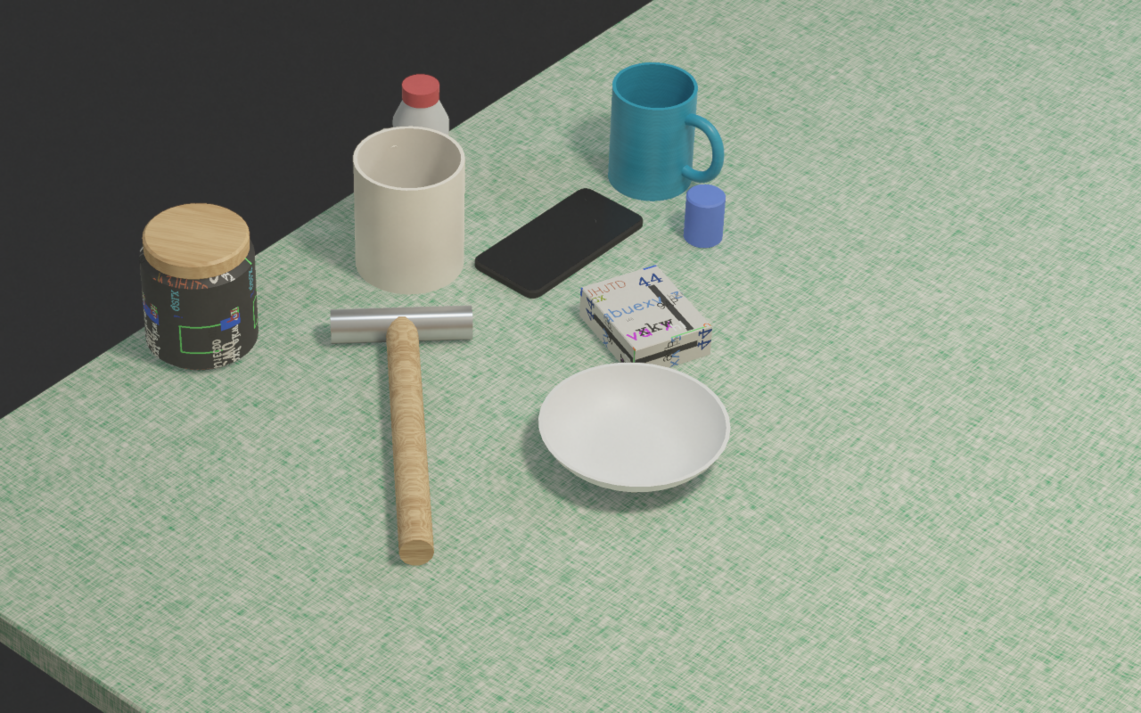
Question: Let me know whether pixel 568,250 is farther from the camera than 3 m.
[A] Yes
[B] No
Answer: B

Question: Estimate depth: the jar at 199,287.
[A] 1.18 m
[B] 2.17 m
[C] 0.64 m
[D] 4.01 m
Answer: B

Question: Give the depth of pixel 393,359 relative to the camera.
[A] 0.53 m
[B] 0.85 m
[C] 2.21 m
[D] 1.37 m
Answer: C

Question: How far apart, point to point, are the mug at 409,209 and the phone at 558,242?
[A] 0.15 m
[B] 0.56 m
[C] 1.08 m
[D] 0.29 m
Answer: A

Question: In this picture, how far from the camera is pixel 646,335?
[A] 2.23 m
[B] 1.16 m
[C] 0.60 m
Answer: A

